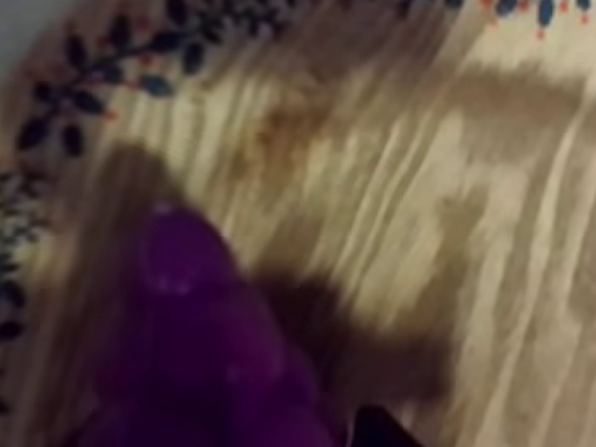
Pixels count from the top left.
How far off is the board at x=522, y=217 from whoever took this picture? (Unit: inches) The board at x=522, y=217 sits about 6.7 in away.
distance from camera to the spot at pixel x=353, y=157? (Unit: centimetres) That's 16.3 cm.
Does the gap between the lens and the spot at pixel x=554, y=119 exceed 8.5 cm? Yes.
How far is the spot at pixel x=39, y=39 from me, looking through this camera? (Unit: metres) Roughly 0.145 m.
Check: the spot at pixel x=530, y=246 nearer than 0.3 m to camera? Yes.
